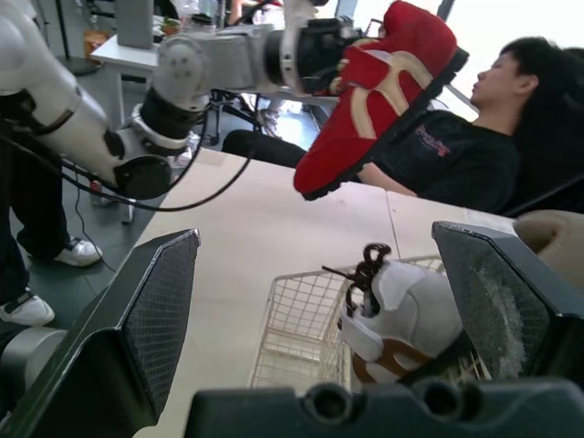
Q: What distance separates the spot at (105, 165) from the camera?
Options: 146.3 inches | 14.6 inches | 67.9 inches | 31.5 inches
A: 14.6 inches
Q: Distance of the spot at (168, 182) from the lens?
Options: 9.8 inches | 16.7 inches
A: 16.7 inches
Q: Seen from the camera, which is farther off, the spot at (465, 306) or the spot at (78, 165)?
Options: the spot at (465, 306) | the spot at (78, 165)
A: the spot at (78, 165)
Q: Find the depth of the spot at (453, 190).
Options: 72.7 inches | 150.0 inches | 309.6 inches | 35.2 inches
A: 35.2 inches
Q: the camera and the spot at (85, 97) less than 10 inches apart?
Options: Yes | No
A: No
Q: Distance of the spot at (345, 123) from the lens?
Options: 4.0 inches | 6.3 inches | 10.2 inches
A: 10.2 inches
Q: What is the Euclidean distance between the spot at (453, 190) and the spot at (85, 97)?
Options: 12.2 inches | 32.3 inches | 19.9 inches | 7.5 inches
A: 32.3 inches
